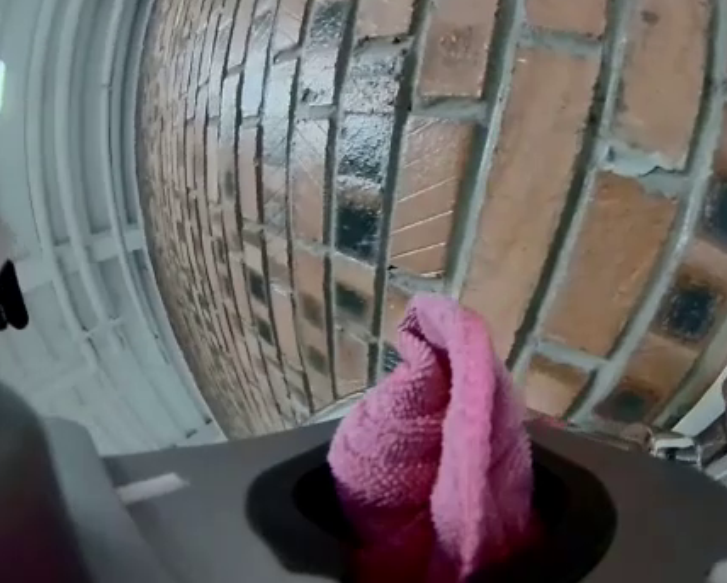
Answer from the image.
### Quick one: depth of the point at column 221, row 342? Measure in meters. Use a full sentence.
The z-distance from the camera to the point at column 221, row 342 is 0.62 meters.

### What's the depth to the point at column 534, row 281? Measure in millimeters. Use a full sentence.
Looking through the camera, the point at column 534, row 281 is about 132 millimeters away.

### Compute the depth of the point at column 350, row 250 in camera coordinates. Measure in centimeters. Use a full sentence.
The estimated depth of the point at column 350, row 250 from the camera is 22 centimeters.

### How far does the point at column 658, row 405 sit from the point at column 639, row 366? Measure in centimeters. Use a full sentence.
The distance from the point at column 639, row 366 to the point at column 658, row 405 is 4 centimeters.

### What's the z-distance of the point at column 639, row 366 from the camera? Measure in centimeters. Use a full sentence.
The estimated depth of the point at column 639, row 366 from the camera is 10 centimeters.

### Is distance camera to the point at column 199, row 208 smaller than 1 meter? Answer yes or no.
Yes.

